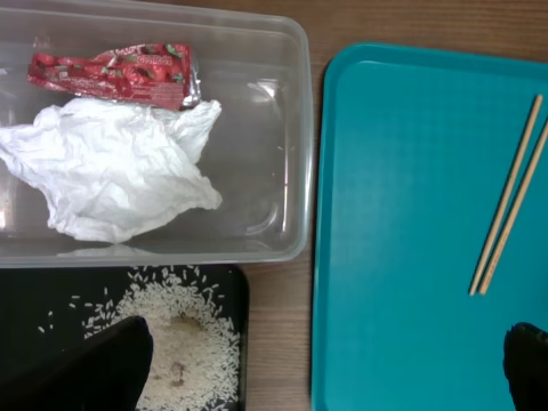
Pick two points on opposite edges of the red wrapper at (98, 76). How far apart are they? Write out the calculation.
Physical size ≈ 13.3 cm
Edges: (27, 76), (194, 76)
Apparent size = 194 - 27 = 167 px
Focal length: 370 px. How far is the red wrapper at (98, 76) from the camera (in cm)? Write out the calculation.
Depth = focal length × physical size / apparent size = 370 × 13.3 / 167 = 29.5 cm
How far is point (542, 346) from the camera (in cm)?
8.0
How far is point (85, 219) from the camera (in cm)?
32.3
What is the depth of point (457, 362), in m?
0.403
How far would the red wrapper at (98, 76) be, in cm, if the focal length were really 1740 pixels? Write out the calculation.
Depth = focal length × physical size / apparent size = 1740 × 13.3 / 167 = 138.6 cm
